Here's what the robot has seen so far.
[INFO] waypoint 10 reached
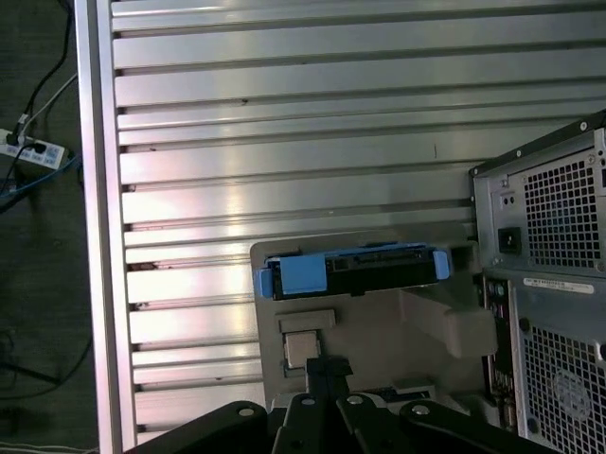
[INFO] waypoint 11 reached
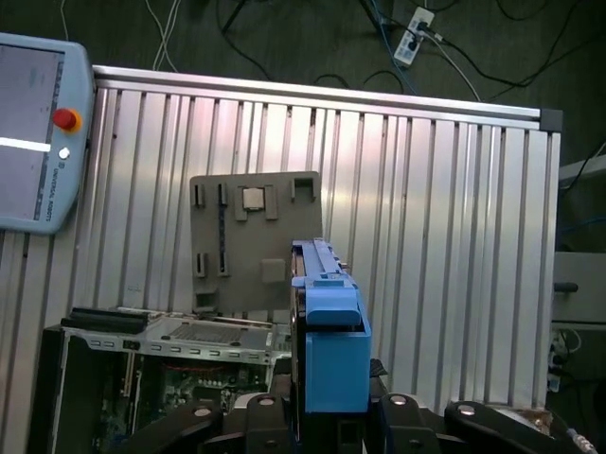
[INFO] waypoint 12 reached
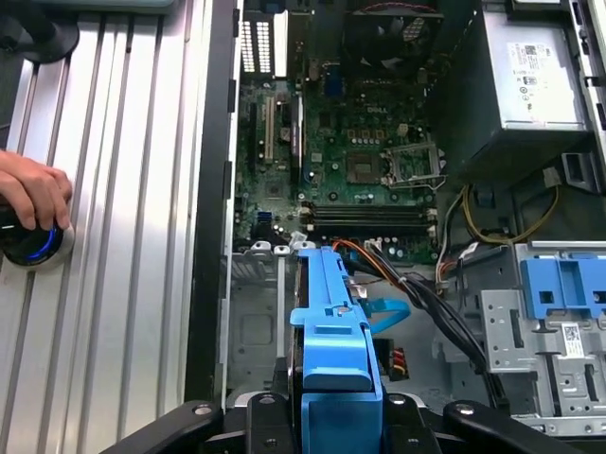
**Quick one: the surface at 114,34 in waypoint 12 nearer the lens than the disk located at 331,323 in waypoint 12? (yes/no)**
No.

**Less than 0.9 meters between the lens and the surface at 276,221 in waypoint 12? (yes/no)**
Yes.

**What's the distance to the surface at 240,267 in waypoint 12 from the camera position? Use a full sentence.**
The camera sees the surface at 240,267 in waypoint 12 at a depth of 0.354 meters.

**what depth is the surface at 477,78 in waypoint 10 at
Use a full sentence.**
Looking through the camera, the surface at 477,78 in waypoint 10 is about 0.392 meters away.

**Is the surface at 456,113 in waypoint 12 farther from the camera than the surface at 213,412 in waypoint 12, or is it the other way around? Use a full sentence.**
Between the surface at 456,113 in waypoint 12 and the surface at 213,412 in waypoint 12, the one lying at greater depth is the surface at 456,113 in waypoint 12.

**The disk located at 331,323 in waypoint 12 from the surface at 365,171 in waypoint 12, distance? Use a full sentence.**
Measured point to point, the disk located at 331,323 in waypoint 12 and the surface at 365,171 in waypoint 12 are 0.367 meters apart.

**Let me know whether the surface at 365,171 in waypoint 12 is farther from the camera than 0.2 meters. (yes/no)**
Yes.

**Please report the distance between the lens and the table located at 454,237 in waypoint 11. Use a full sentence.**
The z-distance from the camera to the table located at 454,237 in waypoint 11 is 0.614 meters.

